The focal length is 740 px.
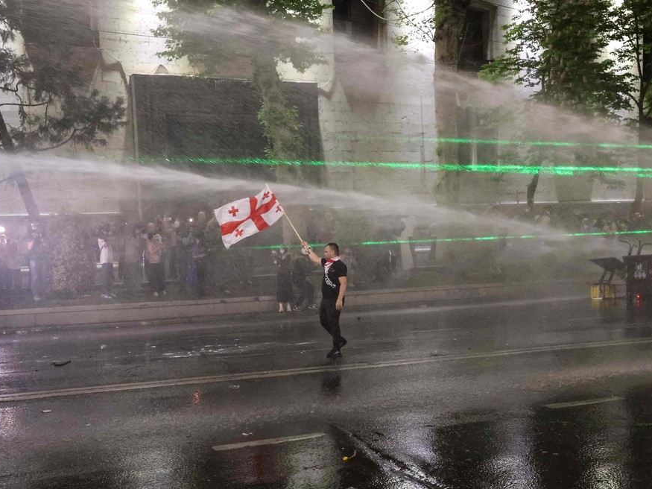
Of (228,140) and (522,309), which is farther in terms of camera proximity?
(228,140)

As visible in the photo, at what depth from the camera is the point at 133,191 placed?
2291 cm

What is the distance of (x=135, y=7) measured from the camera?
22286 mm

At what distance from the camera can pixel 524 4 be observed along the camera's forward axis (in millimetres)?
26851

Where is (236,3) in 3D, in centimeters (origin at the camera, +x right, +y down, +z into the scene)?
(-212, -571, 1763)

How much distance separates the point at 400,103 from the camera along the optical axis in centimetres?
2680

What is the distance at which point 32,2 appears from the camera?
18352 millimetres

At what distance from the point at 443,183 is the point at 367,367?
37.9 ft

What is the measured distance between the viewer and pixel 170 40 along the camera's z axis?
2041cm

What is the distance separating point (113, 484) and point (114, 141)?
60.1 feet

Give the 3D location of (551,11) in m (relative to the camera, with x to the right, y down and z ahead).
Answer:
(6.34, -6.54, 20.97)

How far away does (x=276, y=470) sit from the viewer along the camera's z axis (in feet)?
17.7

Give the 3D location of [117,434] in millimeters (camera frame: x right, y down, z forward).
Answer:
(-1769, 1614, 6299)

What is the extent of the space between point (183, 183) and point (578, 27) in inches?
526

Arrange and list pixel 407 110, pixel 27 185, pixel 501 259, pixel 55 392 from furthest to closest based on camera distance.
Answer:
1. pixel 407 110
2. pixel 501 259
3. pixel 27 185
4. pixel 55 392

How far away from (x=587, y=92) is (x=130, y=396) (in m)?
17.5

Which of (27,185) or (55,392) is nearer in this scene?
(55,392)

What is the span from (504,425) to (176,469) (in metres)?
2.89

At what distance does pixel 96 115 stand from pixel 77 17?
5373mm

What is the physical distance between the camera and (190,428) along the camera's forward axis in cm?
648

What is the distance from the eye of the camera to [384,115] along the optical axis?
87.6ft

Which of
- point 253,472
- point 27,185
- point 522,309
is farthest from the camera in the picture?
point 27,185

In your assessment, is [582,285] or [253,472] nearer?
[253,472]
